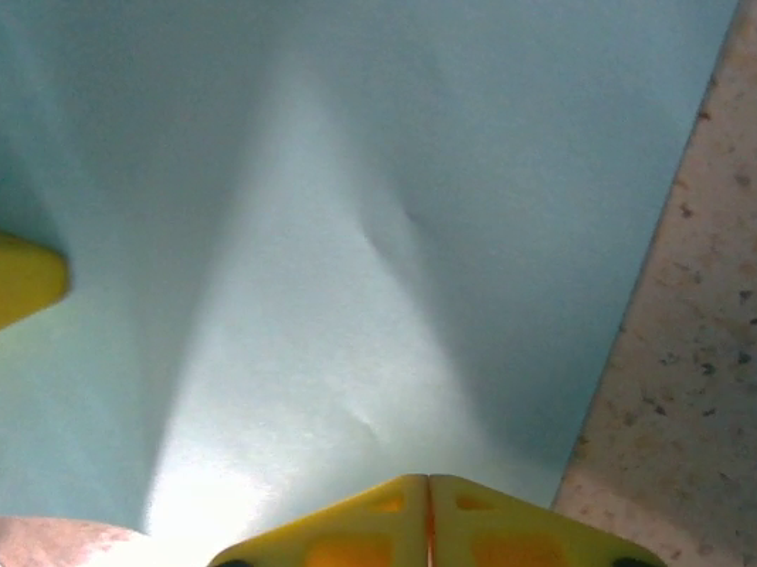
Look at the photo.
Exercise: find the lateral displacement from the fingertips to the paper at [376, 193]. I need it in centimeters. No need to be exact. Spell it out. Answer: One centimetre left
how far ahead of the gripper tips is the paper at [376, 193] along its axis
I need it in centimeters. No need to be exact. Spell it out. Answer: Four centimetres
